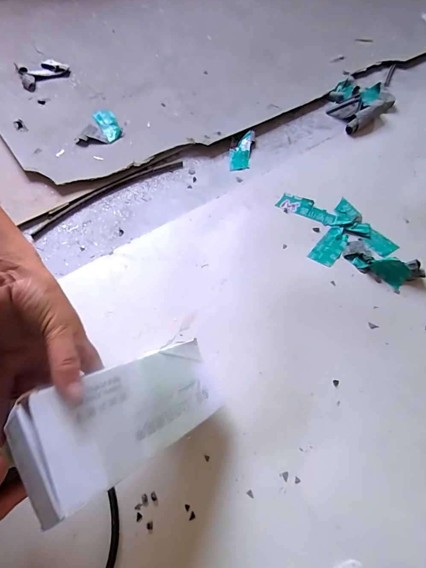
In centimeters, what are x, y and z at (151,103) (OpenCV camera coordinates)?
(-13.9, -40.0, 72.8)

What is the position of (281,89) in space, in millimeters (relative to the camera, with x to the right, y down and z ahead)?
(159, -458, 791)

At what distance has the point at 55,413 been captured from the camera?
0.782ft

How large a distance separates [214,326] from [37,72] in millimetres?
725

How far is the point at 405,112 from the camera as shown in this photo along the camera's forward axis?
0.796 m

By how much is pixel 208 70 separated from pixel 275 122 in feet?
0.752

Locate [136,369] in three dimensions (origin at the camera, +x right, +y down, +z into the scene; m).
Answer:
(-0.075, 0.085, 0.313)

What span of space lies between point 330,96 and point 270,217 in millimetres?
420

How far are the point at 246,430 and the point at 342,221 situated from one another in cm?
40.7

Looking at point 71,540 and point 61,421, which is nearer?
point 61,421

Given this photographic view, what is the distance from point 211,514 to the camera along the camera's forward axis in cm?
36.6

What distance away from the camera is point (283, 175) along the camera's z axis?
660mm

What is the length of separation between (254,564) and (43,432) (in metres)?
0.286

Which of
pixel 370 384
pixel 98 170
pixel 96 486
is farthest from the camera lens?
pixel 98 170

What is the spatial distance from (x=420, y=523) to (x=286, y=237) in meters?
0.421

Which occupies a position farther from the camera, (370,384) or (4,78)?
(4,78)

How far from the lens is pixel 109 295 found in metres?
0.489

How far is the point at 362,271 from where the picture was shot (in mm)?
558

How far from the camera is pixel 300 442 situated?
0.416m

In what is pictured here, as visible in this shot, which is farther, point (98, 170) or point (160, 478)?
point (98, 170)

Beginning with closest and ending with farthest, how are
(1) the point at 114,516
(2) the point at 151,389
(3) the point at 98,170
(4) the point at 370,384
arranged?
(2) the point at 151,389, (1) the point at 114,516, (4) the point at 370,384, (3) the point at 98,170

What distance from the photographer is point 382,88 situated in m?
0.821

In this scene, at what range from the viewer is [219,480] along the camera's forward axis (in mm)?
385
